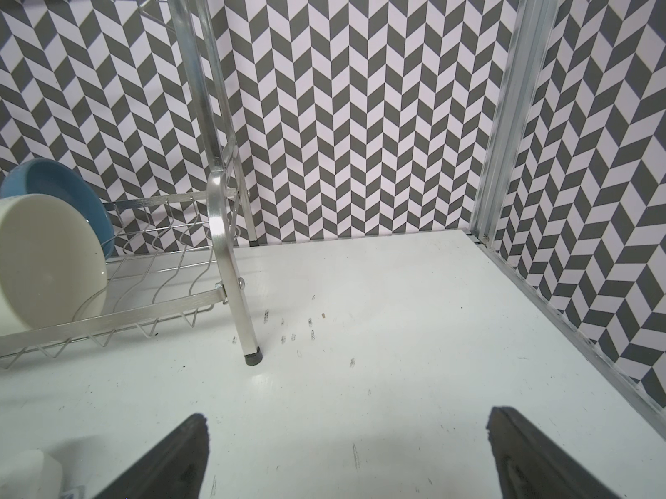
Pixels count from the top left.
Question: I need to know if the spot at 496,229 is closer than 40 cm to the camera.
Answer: No

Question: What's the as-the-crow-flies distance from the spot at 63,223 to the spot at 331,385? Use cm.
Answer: About 28.8 cm

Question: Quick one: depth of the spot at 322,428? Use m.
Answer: About 0.215 m

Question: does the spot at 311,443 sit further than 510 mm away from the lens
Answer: No

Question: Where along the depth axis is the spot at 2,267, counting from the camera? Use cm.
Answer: About 19.0 cm

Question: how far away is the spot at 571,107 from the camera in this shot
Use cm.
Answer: About 35.6 cm

